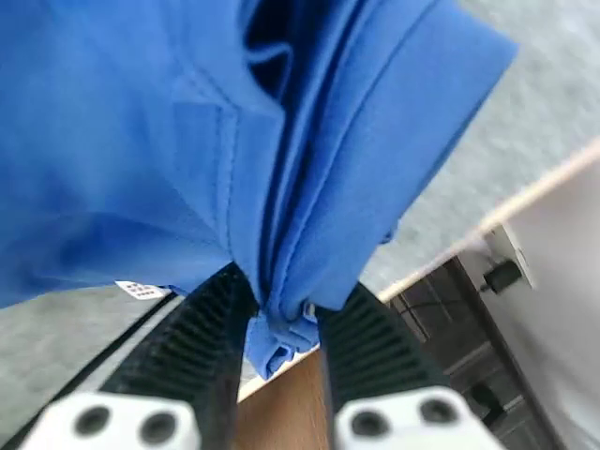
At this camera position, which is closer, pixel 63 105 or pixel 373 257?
pixel 63 105

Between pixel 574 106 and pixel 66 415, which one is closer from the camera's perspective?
pixel 66 415

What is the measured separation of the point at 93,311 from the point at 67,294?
0.014 metres

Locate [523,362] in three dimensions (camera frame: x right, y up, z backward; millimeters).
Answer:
(563, -354, -1052)

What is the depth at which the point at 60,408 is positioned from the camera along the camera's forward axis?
0.245 ft

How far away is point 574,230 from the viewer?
1.772ft

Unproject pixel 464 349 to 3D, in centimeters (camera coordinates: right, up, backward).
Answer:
(46.1, -35.5, -116.1)

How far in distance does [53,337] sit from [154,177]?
96 millimetres

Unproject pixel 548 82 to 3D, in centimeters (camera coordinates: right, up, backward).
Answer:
(12.5, 6.7, -20.9)

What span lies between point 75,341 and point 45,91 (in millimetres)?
115

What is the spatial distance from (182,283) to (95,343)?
57mm

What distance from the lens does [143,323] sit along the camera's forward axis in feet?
0.682

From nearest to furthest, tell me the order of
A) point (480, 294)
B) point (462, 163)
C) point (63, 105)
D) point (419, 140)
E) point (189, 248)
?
point (419, 140) → point (63, 105) → point (189, 248) → point (462, 163) → point (480, 294)

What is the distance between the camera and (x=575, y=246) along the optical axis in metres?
0.561

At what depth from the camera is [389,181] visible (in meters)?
0.099

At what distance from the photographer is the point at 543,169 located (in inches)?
8.78

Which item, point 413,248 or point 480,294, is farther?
point 480,294

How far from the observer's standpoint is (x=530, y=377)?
3.553 feet

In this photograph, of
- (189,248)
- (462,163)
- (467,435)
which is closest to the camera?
(467,435)

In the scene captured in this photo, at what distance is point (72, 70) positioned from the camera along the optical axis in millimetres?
158

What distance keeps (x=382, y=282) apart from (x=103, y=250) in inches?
5.35

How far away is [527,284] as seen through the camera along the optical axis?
75.9cm

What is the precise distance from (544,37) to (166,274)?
20.7cm
